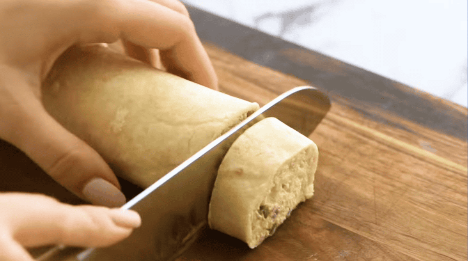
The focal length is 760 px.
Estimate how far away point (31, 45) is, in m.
0.33
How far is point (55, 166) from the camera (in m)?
0.33
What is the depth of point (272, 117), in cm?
34.2
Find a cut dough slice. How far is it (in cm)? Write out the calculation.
Pixel: (262, 181)
Endpoints: (227, 233), (295, 130)
Size in the image = √((295 - 227)² + (233 - 130)²) = 123 px
Physical size ≈ 5.4 cm
Depth = focal length × physical size / size in the image = 760 × 5.4 / 123 = 33.4 cm
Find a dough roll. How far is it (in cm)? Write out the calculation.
Pixel: (135, 110)
Endpoints: (44, 84), (220, 134)
Size in the image = √((220 - 44)² + (134 - 84)²) = 183 px
Physical size ≈ 8.3 cm
Depth = focal length × physical size / size in the image = 760 × 8.3 / 183 = 34.5 cm
